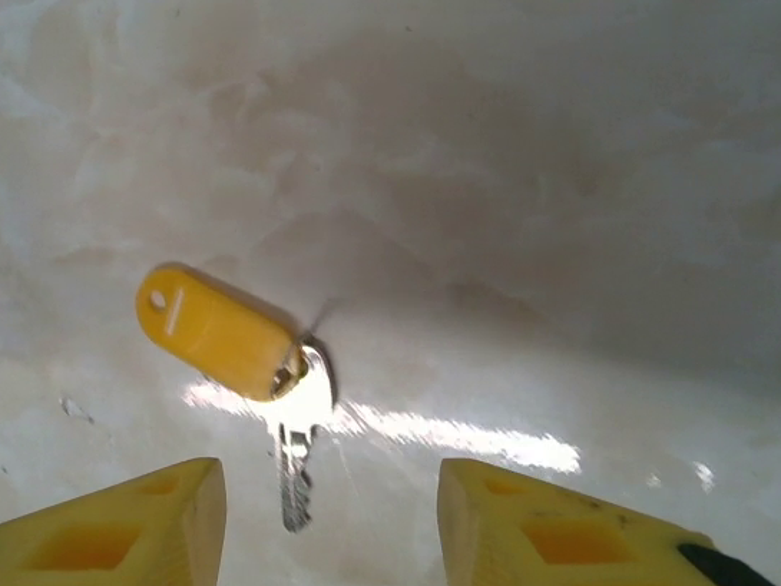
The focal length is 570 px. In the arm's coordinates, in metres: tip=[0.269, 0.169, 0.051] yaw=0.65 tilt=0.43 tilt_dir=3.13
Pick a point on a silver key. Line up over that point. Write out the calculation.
Silver key: at (294, 416)
Going straight down, the gripper lands at: (392, 390)
Offset right in the image ≈ -0.025 m
Offset up in the image ≈ -0.010 m
Image right, in the arm's axes = (cos(yaw), sin(yaw)) = (cos(0.65), sin(0.65)) = (0.796, 0.605)
Image up, in the arm's axes = (-sin(yaw), cos(yaw)) = (-0.605, 0.796)
Move = offset right × image right + offset up × image up = -0.025 × (0.796, 0.605) + (-0.010) × (-0.605, 0.796) = (-0.014, -0.023) m
New position = tip + move = (0.269, 0.169) + (-0.014, -0.023) = (0.255, 0.146) m
Distance to move = √((-0.014)² + (-0.023)²) = 0.027 m
Lined up before moving (within 0.02 m)? 0.027 ≥ 0.02, so no
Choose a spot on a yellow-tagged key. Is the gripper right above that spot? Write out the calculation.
Yellow-tagged key: at (237, 346)
Going straight down, the gripper lands at: (392, 390)
Offset right in the image ≈ -0.040 m
Offset up in the image ≈ 0.007 m
Image right, in the arm's axes = (cos(yaw), sin(yaw)) = (cos(0.65), sin(0.65)) = (0.796, 0.605)
Image up, in the arm's axes = (-sin(yaw), cos(yaw)) = (-0.605, 0.796)
Move = offset right × image right + offset up × image up = -0.040 × (0.796, 0.605) + 0.007 × (-0.605, 0.796) = (-0.036, -0.019) m
New position = tip + move = (0.269, 0.169) + (-0.036, -0.019) = (0.233, 0.150) m
Distance to move = √((-0.036)² + (-0.019)²) = 0.041 m
Lined up (within 0.02 m)? 0.041 ≥ 0.02, so no
